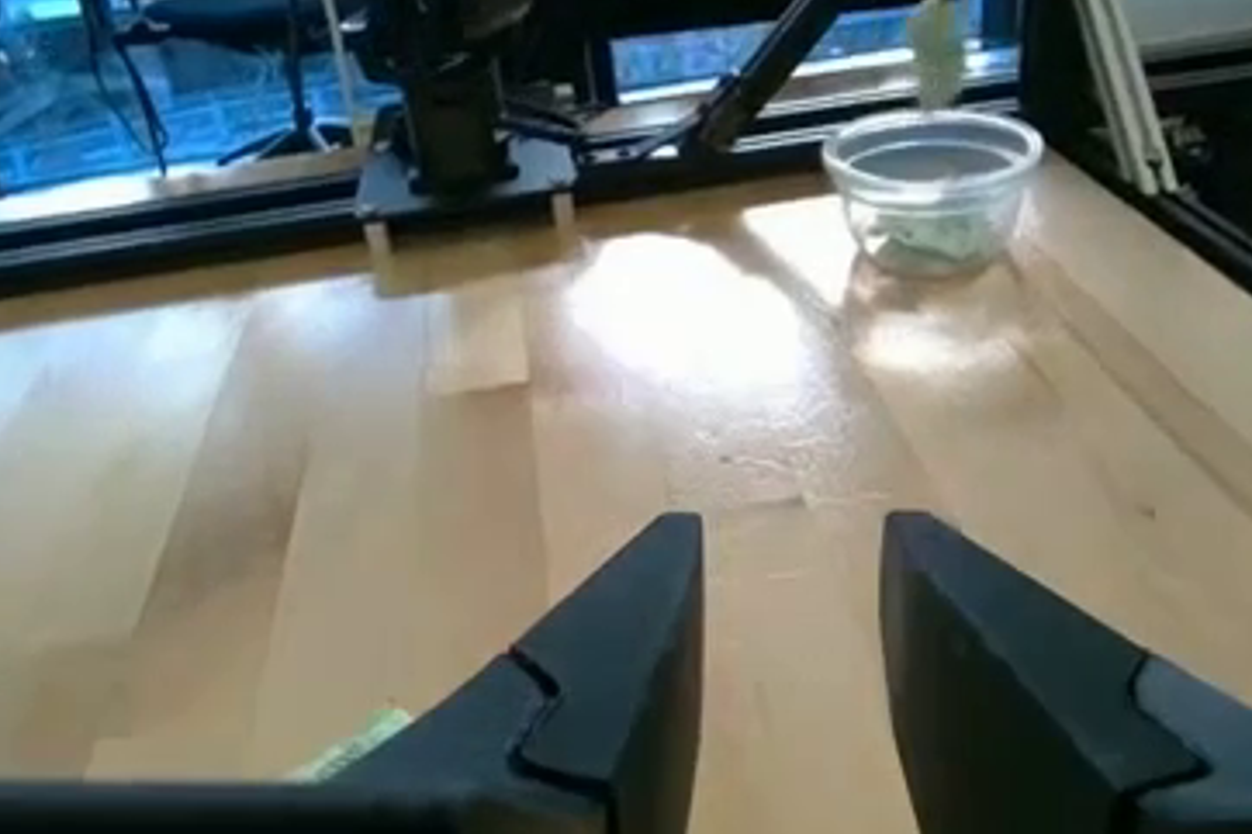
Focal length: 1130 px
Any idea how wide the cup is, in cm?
8.4 centimeters

